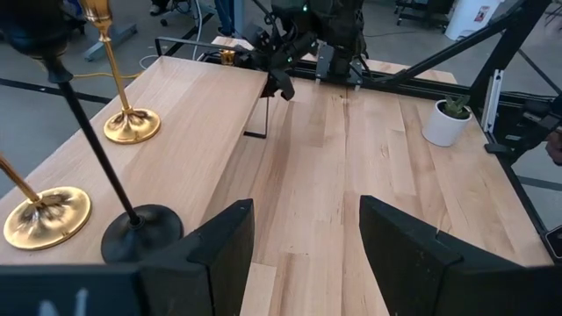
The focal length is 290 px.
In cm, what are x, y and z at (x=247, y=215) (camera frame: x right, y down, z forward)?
(-1.1, 1.7, 8.8)

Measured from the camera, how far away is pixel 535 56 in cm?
300.3

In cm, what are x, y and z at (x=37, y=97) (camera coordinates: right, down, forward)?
(-170.4, -43.4, 194.7)

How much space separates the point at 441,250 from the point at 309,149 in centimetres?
52.2

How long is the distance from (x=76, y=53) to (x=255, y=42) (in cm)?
264.2

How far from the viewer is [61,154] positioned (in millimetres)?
328

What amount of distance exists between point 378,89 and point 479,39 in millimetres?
245

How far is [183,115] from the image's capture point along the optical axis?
394 millimetres

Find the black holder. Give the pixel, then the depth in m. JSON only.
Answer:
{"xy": [141, 232], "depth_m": 0.261}

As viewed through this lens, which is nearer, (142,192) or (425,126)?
(142,192)

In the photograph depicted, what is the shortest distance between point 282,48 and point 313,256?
35.9cm

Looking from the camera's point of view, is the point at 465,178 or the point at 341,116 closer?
the point at 465,178

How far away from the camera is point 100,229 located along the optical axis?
10.50 inches

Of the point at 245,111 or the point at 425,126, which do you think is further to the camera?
the point at 425,126

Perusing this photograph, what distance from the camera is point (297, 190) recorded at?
0.51 metres

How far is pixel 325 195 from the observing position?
505mm

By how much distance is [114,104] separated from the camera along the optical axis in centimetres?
39.9

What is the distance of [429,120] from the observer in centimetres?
63.0
